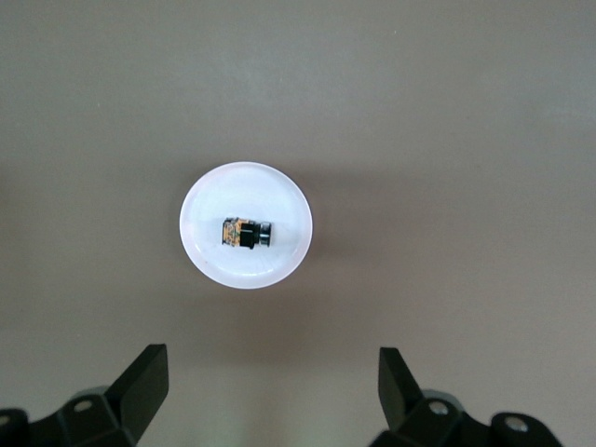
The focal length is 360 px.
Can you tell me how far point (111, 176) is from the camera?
493mm

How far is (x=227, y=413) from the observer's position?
608mm

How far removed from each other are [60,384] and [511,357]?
0.746 meters

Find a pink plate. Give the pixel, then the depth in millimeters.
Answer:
(279, 200), 511 millimeters

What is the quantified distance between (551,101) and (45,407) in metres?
0.906

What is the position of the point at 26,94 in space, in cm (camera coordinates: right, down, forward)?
(-35.3, -16.8, 46.0)

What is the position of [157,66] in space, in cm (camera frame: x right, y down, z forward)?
(-18.3, -20.4, 46.0)

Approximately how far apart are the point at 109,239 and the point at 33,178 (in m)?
0.127

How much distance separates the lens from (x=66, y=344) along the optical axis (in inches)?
21.96

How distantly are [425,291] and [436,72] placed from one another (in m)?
0.323

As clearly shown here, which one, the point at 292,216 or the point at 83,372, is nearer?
the point at 292,216

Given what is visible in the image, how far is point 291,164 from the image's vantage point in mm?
503

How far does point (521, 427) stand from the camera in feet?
0.306

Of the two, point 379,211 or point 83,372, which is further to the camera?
point 83,372

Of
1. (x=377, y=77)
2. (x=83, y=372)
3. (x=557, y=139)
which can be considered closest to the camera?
(x=377, y=77)

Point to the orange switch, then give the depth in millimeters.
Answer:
(244, 233), 492 millimeters

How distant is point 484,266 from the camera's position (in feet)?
1.837

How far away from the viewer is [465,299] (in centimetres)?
57.3

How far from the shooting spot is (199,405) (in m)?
0.601
